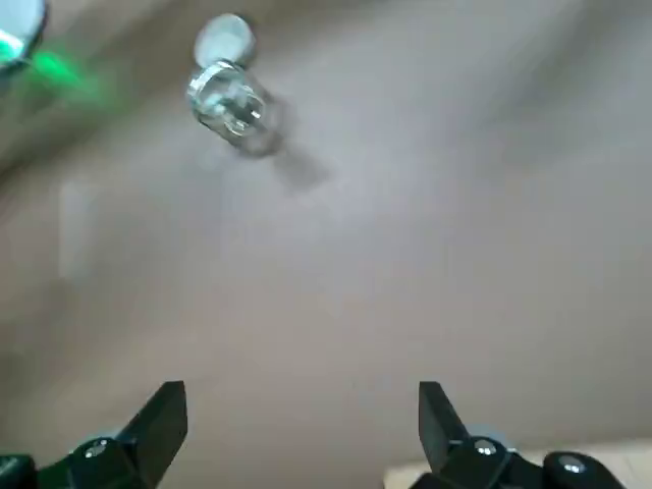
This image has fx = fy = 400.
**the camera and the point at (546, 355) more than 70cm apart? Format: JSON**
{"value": false}

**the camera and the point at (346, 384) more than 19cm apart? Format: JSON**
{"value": true}

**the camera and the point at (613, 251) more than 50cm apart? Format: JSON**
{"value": false}

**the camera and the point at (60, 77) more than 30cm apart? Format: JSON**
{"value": true}

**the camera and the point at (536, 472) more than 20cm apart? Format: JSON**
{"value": false}

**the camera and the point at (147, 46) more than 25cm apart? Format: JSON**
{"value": true}

